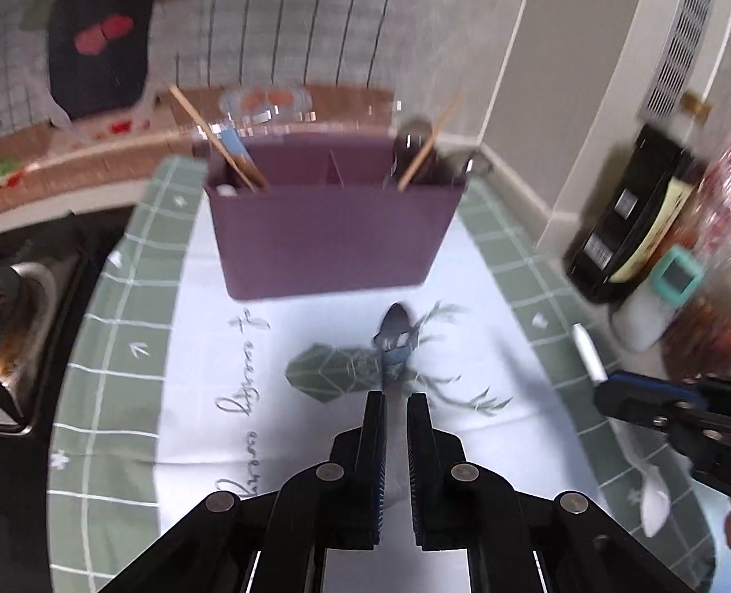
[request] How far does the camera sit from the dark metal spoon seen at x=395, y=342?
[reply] Somewhere near 27.0 cm.
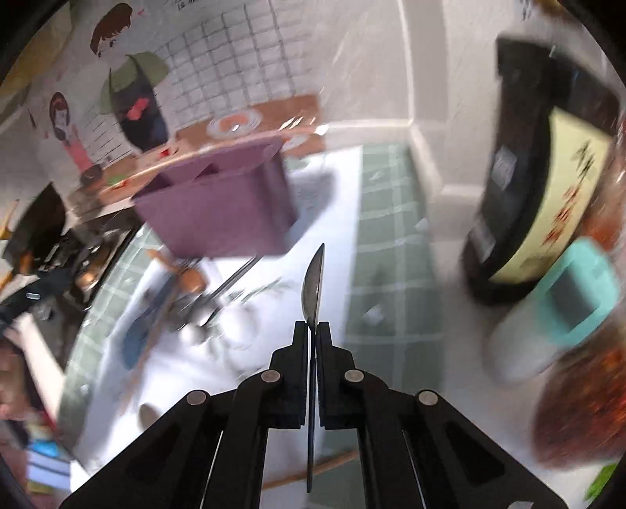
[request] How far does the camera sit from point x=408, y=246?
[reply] Somewhere near 21.6 cm.
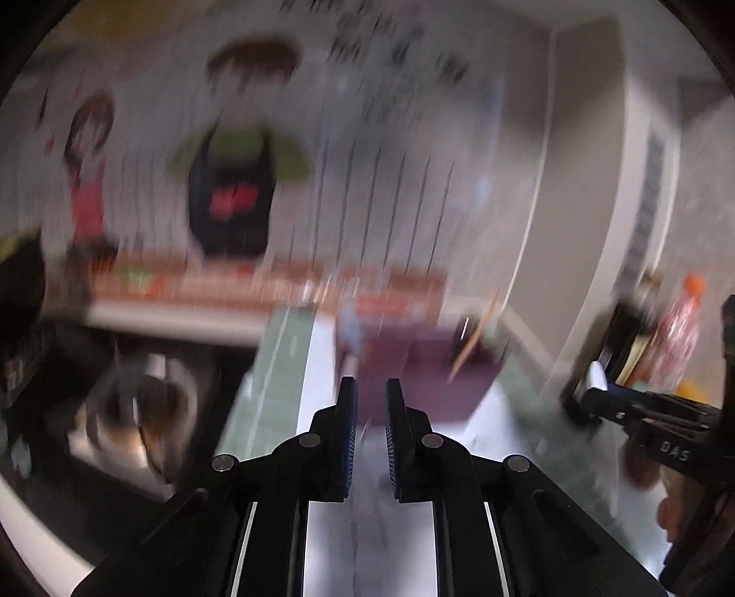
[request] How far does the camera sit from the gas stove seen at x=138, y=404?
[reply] Somewhere near 23.9 cm.
